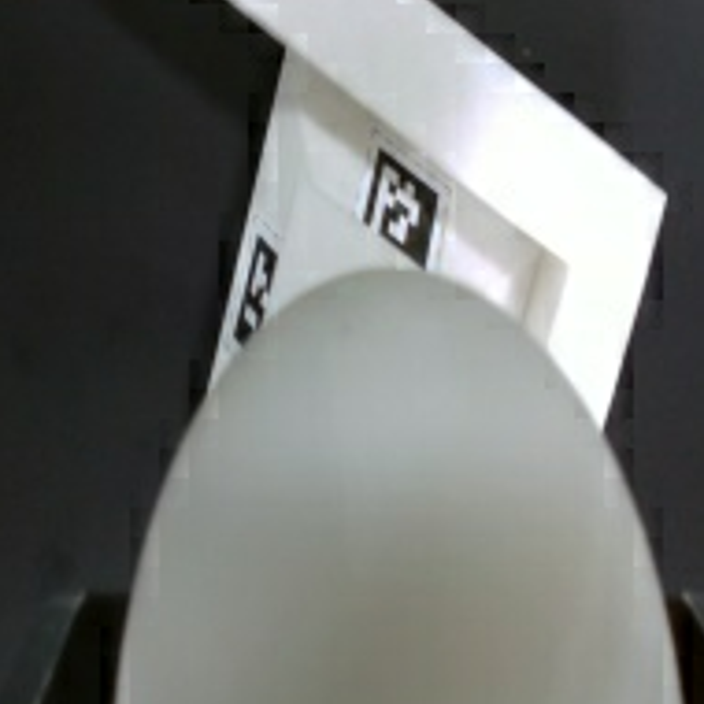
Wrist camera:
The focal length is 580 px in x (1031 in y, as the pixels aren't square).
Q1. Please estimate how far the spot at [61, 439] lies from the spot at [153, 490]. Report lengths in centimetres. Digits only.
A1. 3.3

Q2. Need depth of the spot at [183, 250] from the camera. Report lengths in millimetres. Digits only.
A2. 192

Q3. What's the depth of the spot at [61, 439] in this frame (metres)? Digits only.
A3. 0.200

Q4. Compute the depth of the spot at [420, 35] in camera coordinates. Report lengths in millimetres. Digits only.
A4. 156

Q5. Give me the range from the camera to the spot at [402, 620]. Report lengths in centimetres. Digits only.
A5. 6.6

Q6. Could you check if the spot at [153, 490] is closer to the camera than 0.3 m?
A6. Yes.

